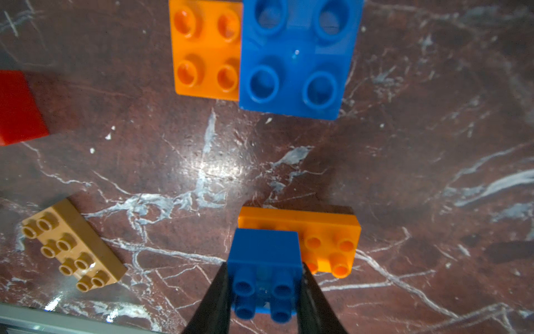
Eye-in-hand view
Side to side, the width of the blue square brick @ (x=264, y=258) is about 3.1cm.
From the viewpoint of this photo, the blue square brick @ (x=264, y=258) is 8.1cm away.
